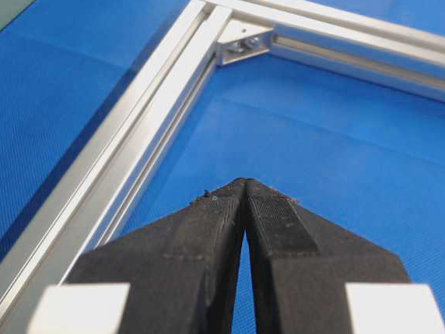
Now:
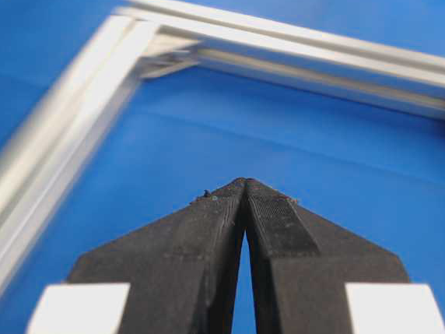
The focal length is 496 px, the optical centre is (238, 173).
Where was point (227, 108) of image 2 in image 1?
[301, 99]
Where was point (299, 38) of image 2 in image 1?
[380, 29]
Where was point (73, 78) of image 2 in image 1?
[150, 62]
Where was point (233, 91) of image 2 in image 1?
[306, 82]
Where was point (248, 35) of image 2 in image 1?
[326, 24]
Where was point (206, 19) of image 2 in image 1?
[282, 6]
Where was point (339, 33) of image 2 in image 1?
[414, 25]
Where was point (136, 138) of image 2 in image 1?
[210, 127]
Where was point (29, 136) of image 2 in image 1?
[109, 121]
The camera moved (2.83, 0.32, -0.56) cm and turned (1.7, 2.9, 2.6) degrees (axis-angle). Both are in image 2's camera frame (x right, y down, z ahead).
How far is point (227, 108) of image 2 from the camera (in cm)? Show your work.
Match in image 1: (301, 99)
Lens distortion: small
With the camera's turn undone = (301, 99) rotated by (-1.7, -2.9, -2.6) degrees = (272, 112)
Disparity in x = 272 − 227 = 45 px
Pixels from centre = 272 − 238 = 34 px
Depth = (focal length × move right − pixels from centre × move ahead) ÷ disparity = (496 × 2.83 − 34 × (-0.56)) ÷ 45 = (1403.68 − (-19.04)) ÷ 45 = 1422.72 ÷ 45 = 31.6 cm
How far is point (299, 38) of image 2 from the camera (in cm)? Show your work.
Match in image 1: (380, 29)
Lens distortion: small
With the camera's turn undone = (380, 29) rotated by (-1.7, -2.9, -2.6) degrees = (346, 41)
Disparity in x = 346 − 299 = 47 px
Pixels from centre = 346 − 238 = 108 px
Depth = (focal length × move right − pixels from centre × move ahead) ÷ disparity = (496 × 2.83 − 108 × (-0.56)) ÷ 47 = (1403.68 − (-60.48)) ÷ 47 = 1464.16 ÷ 47 = 31.2 cm
